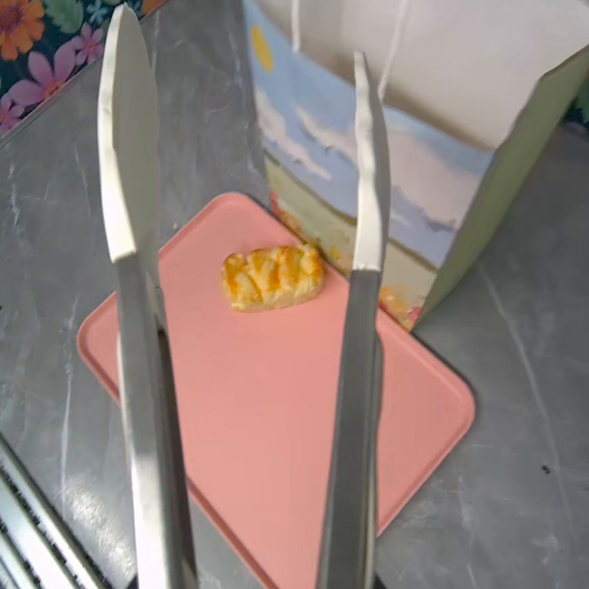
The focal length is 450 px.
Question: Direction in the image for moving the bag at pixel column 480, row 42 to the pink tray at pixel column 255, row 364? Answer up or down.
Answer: Down

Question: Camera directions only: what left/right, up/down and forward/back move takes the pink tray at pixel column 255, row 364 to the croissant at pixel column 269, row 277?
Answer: Right 0.015 metres, up 0.088 metres, back 0.018 metres

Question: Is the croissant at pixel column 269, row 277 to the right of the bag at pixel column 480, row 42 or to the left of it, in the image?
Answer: Left

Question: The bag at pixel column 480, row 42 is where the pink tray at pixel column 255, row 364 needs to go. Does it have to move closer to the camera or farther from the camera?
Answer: Closer

